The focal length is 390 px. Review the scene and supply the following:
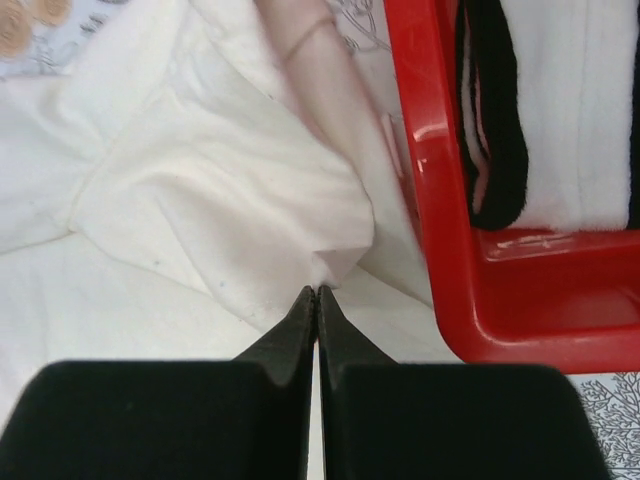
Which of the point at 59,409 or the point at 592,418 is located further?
the point at 592,418

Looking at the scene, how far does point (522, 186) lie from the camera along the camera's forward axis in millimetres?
140

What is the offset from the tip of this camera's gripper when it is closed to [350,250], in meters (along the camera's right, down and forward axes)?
(0.015, -0.016, 0.033)

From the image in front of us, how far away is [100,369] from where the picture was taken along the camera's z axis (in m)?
0.034

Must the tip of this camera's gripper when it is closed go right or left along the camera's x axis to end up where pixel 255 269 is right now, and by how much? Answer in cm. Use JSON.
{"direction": "left", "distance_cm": 3.0}

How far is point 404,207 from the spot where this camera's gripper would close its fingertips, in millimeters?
59

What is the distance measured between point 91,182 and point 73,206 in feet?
0.076

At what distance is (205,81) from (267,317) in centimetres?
12.0

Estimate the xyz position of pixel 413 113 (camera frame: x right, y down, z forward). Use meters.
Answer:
(0.027, -0.038, 0.114)

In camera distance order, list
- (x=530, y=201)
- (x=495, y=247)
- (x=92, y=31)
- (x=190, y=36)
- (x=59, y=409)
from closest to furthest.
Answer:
(x=59, y=409) → (x=530, y=201) → (x=495, y=247) → (x=190, y=36) → (x=92, y=31)

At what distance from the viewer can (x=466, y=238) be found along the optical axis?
115 mm

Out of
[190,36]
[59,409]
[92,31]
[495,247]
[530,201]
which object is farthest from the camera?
[92,31]

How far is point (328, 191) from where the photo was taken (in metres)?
0.184

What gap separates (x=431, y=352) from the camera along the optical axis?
7.97 inches

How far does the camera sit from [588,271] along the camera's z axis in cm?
15.9

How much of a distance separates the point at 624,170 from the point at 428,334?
0.110 m

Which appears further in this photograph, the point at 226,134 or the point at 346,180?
the point at 226,134

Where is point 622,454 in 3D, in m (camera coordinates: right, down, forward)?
(0.142, 0.099, 0.183)

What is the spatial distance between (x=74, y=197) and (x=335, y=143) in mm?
173

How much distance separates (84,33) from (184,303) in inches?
6.87

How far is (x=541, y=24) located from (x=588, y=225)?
0.081 m

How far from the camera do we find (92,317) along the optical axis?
26.7 cm

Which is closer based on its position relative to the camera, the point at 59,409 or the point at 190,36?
the point at 59,409

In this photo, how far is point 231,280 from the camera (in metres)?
0.194

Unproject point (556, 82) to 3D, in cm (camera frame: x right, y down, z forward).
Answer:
(9.2, -6.3, 15.2)

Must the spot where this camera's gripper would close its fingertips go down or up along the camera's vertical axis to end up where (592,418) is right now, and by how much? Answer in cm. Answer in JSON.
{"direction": "down", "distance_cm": 6.4}

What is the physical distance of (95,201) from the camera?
23.6 centimetres
